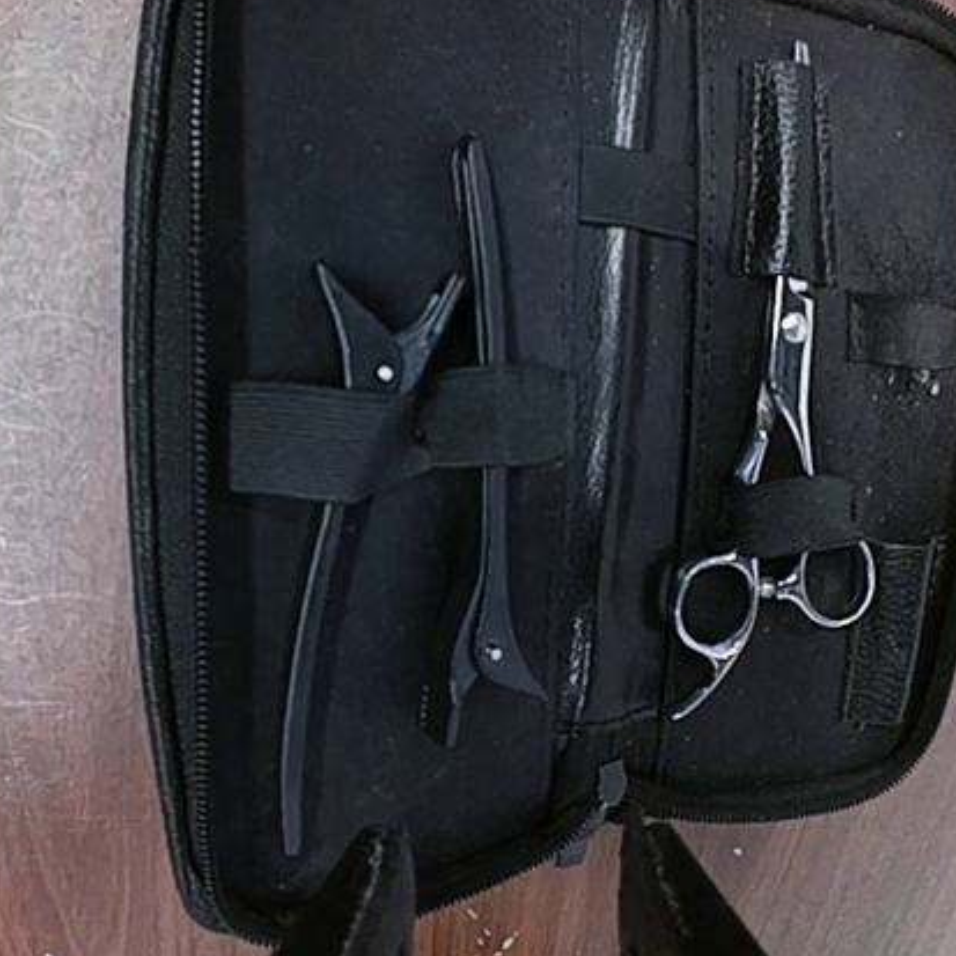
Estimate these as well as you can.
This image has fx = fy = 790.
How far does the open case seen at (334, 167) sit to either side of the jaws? Left 32 mm
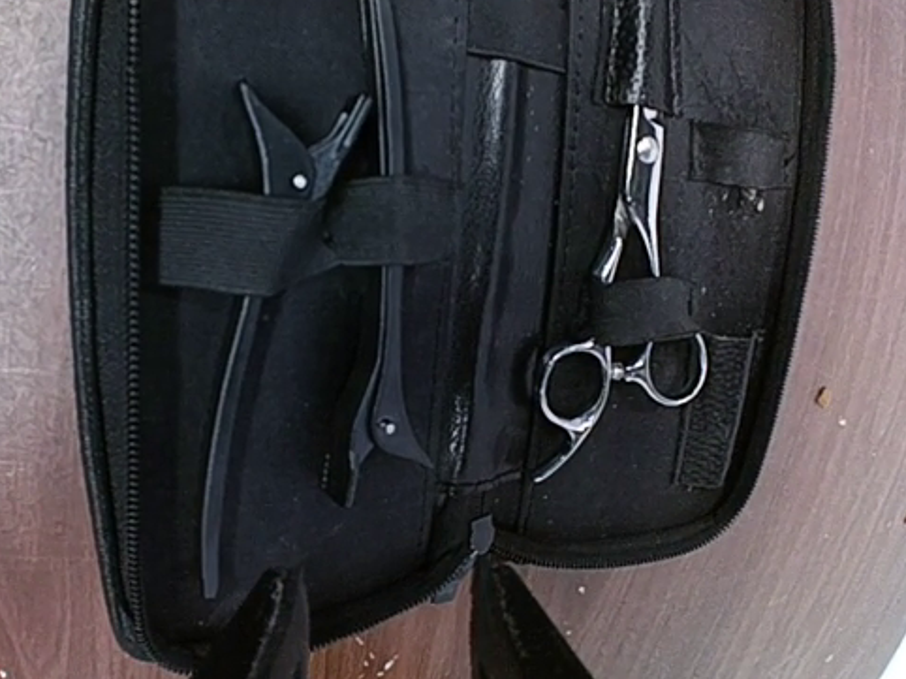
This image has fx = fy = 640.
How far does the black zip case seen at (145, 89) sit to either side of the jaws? Left 44 mm
